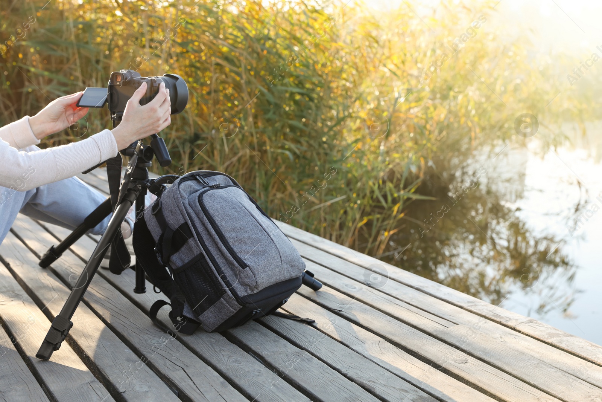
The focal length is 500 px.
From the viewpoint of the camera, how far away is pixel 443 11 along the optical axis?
3.92 m

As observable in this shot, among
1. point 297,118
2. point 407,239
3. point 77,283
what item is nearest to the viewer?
point 77,283

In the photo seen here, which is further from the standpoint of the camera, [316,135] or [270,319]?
[316,135]

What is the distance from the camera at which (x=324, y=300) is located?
157 centimetres

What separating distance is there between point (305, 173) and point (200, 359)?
183cm

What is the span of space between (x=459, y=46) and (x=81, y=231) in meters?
3.38

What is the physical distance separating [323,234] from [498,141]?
2123 mm

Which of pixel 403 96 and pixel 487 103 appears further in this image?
pixel 487 103

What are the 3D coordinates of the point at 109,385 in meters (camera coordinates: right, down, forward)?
(-0.43, 0.41, 1.10)

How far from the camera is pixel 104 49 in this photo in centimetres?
331

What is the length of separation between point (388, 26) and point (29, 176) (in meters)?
3.02

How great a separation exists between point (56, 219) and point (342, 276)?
0.97m

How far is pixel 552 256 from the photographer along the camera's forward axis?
3.42 m

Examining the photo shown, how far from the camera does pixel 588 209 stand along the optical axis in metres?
3.90

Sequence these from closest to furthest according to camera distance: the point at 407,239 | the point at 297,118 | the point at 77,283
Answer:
1. the point at 77,283
2. the point at 297,118
3. the point at 407,239

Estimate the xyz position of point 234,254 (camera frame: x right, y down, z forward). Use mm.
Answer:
(-167, 135, 1253)

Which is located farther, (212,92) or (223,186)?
(212,92)

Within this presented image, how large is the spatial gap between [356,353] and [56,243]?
1.27m

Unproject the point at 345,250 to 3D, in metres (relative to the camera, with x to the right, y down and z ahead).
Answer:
(0.18, 0.20, 2.02)

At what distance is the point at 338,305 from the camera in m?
1.54

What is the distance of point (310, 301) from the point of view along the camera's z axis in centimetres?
157

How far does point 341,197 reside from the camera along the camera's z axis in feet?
9.18

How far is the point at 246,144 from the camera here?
2.87m
